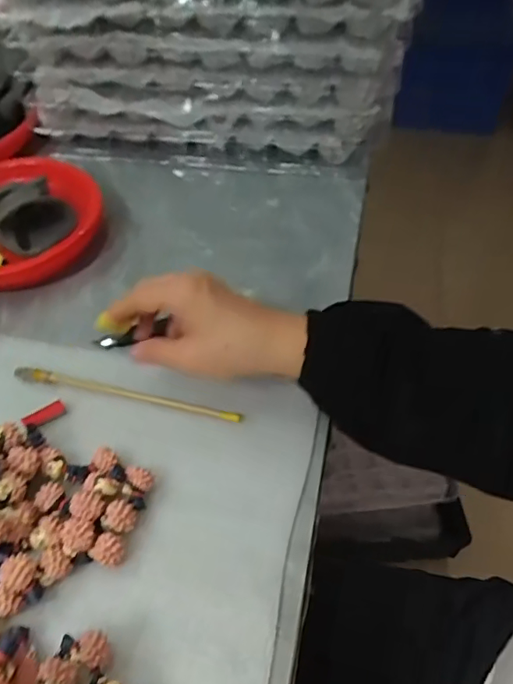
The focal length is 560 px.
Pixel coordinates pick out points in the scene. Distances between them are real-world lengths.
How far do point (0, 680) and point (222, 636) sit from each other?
132 millimetres

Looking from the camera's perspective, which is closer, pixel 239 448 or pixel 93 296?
pixel 239 448

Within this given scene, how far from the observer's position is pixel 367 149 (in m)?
0.637

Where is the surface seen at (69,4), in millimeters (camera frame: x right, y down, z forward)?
(-184, -326, 571)

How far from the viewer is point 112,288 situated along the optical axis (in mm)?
506

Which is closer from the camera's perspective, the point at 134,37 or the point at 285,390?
the point at 285,390

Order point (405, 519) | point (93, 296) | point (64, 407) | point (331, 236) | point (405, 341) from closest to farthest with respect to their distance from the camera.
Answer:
point (405, 341), point (64, 407), point (93, 296), point (331, 236), point (405, 519)

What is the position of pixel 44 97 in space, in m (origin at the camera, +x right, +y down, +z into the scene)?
(-0.238, -0.270, 0.638)

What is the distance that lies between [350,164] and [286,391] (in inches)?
12.97

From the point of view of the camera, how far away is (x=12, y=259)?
50.3cm

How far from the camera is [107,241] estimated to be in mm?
598

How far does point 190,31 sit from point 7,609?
1.780ft

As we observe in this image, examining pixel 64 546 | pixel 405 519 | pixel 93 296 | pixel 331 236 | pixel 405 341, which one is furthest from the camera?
pixel 405 519

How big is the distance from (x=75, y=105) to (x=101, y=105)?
32mm

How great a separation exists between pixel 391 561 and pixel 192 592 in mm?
900

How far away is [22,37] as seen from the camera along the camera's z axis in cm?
60.6

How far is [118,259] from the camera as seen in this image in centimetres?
54.7

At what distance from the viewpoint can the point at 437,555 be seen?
111.9 cm

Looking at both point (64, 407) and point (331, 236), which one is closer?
point (64, 407)

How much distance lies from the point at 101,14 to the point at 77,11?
0.076 ft

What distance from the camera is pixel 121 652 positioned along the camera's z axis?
0.293 m

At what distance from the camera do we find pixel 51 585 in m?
0.312

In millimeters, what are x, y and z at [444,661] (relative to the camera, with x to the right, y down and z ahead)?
(165, 281, 475)
